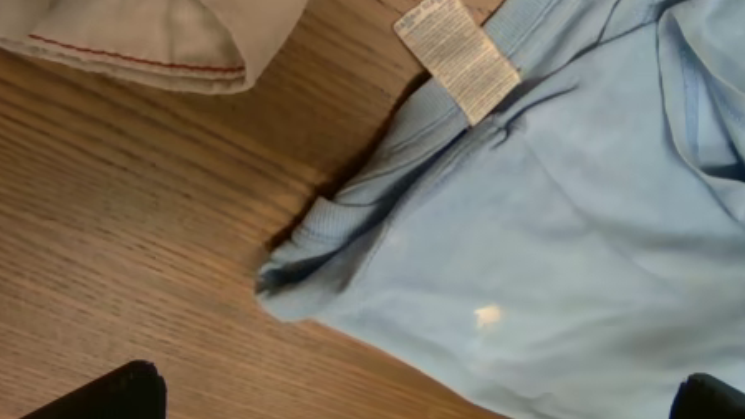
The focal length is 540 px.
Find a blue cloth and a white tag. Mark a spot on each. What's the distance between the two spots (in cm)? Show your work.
Blue cloth: at (676, 224), depth ≈ 25.2 cm
White tag: at (441, 33), depth ≈ 20.1 cm
Gap in the image plane ≈ 13.4 cm
Depth gap = 25.2 - 20.1 = 5.1 cm
Total distance = √(gap in the image plane² + depth gap²) = √(13.4² + 5.1²) = 14.3 cm
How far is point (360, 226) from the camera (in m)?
0.214
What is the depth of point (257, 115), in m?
0.200
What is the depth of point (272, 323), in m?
0.237
